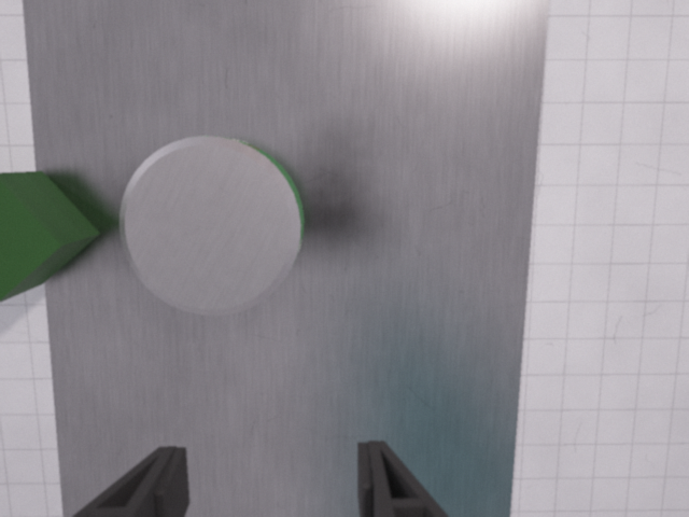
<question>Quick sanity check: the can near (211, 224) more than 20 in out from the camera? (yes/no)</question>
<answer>No.</answer>
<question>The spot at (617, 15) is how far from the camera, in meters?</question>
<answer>Roughly 0.282 m.</answer>
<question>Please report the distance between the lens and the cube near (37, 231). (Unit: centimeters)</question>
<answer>25.4 cm from the camera.</answer>
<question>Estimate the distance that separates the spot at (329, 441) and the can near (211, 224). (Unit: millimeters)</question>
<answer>Close to 142 mm.</answer>
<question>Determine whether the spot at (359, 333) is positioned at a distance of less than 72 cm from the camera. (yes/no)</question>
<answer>Yes.</answer>
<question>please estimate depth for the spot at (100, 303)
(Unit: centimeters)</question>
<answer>30.3 cm.</answer>
